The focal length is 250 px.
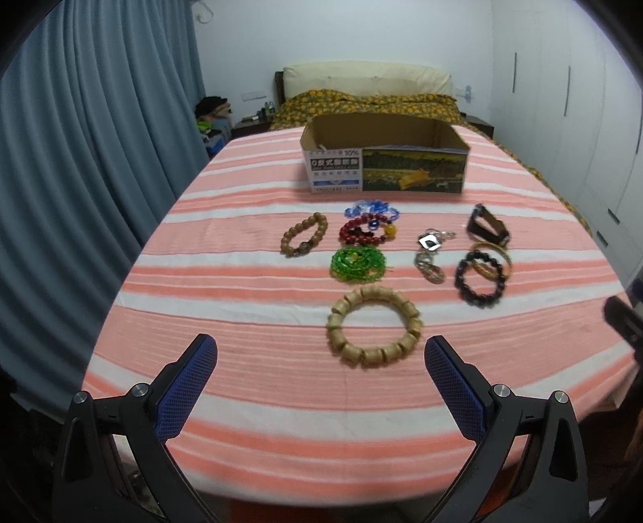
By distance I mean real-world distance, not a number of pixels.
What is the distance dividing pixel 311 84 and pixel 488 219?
222.0 centimetres

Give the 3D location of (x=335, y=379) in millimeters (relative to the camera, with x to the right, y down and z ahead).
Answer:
(14, 98, 199)

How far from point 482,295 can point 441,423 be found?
0.14 m

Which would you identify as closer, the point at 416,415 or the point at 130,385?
the point at 416,415

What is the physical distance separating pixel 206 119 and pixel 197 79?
0.55 meters

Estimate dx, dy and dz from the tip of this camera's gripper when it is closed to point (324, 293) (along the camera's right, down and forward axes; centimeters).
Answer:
(0.6, -0.5, 13.5)

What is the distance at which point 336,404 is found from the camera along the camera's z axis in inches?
7.23

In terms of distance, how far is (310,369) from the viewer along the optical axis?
0.21 m

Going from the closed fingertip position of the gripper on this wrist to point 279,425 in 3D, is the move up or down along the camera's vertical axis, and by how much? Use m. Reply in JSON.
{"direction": "down", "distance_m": 0.096}

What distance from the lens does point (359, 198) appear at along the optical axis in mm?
389

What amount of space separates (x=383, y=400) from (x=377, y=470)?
62 mm

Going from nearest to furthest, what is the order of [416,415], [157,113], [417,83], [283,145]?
[416,415], [283,145], [157,113], [417,83]

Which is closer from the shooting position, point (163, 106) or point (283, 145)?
point (283, 145)

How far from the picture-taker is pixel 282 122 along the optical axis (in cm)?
181.8

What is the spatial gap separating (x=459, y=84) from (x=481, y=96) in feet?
1.09

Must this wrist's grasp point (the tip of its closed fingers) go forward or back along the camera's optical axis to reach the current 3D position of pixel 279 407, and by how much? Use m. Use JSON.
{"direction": "forward", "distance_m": 0.054}

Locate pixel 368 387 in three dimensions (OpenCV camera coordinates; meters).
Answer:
(0.042, 0.102, 0.191)

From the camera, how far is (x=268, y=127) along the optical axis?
2.05 m

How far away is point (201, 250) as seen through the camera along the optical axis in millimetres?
337

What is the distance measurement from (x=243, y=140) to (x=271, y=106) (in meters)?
1.91

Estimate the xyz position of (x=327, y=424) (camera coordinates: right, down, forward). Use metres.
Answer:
(0.007, 0.127, 0.171)

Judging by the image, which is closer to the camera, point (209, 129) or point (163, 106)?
point (163, 106)

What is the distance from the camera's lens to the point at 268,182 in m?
0.45

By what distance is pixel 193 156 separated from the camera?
1628 millimetres

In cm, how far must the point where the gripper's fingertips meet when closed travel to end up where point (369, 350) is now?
9.4

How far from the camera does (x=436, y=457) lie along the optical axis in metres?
0.14

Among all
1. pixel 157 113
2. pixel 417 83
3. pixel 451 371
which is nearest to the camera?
pixel 451 371
